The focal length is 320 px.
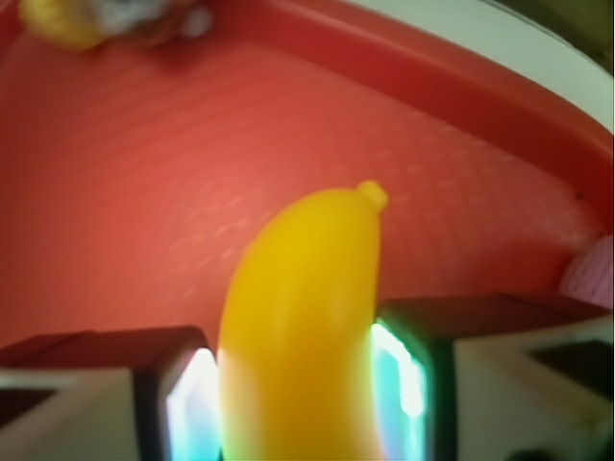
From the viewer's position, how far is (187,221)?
11.4 cm

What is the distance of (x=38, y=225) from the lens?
118mm

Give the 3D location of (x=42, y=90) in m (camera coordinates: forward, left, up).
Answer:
(0.123, 0.105, 0.061)

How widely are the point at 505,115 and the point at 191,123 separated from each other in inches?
4.31

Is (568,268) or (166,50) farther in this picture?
(166,50)

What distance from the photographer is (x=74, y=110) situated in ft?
0.40

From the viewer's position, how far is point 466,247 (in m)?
0.11

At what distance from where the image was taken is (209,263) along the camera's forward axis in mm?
112

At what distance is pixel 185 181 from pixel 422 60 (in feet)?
0.30

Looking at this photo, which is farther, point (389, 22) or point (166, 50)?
point (166, 50)

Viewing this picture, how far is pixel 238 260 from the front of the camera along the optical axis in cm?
11.1

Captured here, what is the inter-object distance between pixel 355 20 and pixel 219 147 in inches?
2.47

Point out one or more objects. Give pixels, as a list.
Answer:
- smooth glossy yellow banana-like toy (299,317)

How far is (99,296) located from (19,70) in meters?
0.11

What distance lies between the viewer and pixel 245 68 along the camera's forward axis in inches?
4.62

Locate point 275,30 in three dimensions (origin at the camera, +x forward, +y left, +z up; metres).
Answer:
(0.109, 0.006, 0.073)

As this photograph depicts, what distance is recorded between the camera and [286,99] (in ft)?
0.38
